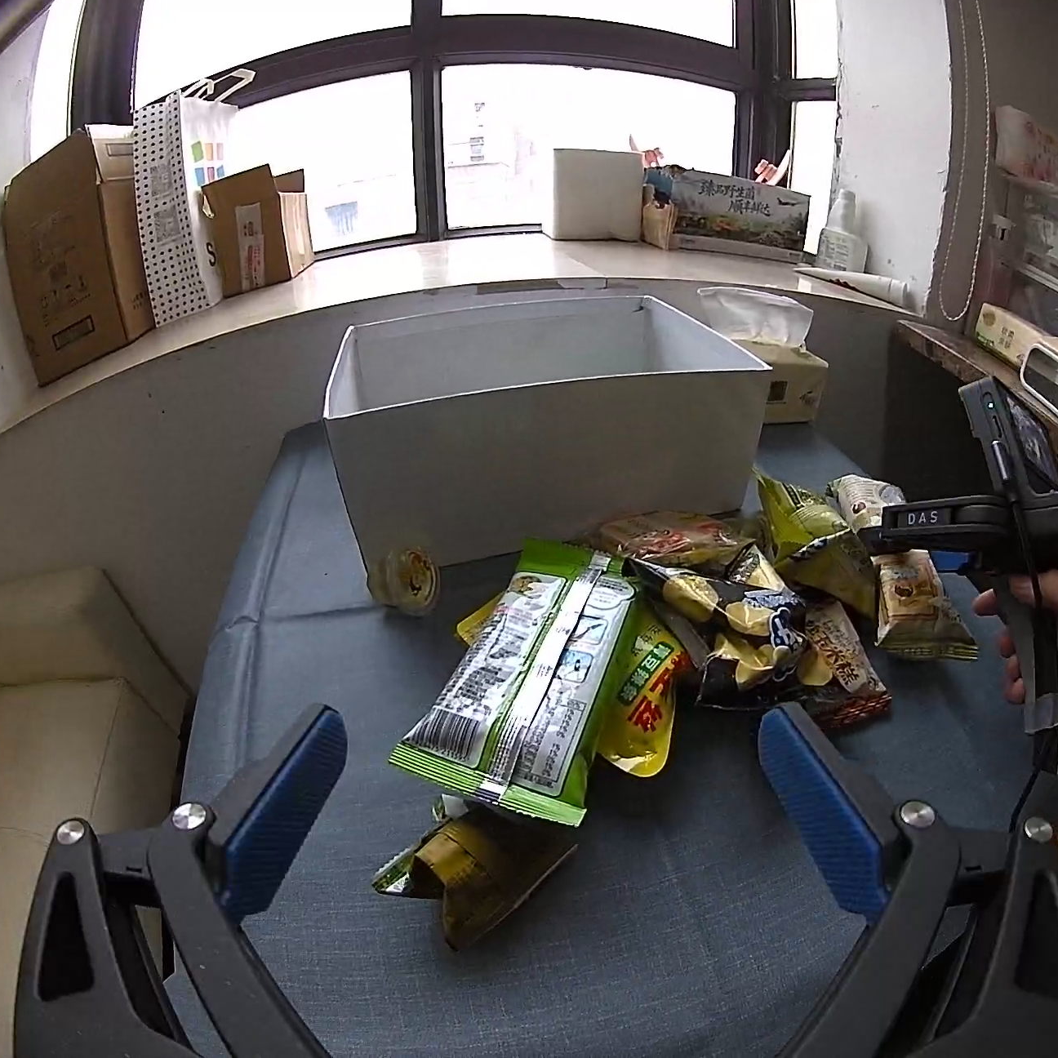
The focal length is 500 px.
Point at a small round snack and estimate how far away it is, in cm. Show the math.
Pixel: (411, 577)
Edge pixels: (368, 582), (438, 582)
Size in the image = 438 - 368 = 70 px
Real size ~ 4.4 cm
Distance from the camera = focal length * real size / size in the image = 500 * 4.4 / 70 = 31.4 cm
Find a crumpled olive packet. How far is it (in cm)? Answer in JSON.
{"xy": [477, 863], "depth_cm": 16.6}
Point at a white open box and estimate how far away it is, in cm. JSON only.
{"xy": [542, 430], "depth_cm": 28.5}
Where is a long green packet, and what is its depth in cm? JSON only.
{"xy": [526, 691], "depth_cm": 20.3}
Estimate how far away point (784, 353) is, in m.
0.455
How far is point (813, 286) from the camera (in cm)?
59.2
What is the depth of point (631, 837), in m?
0.202
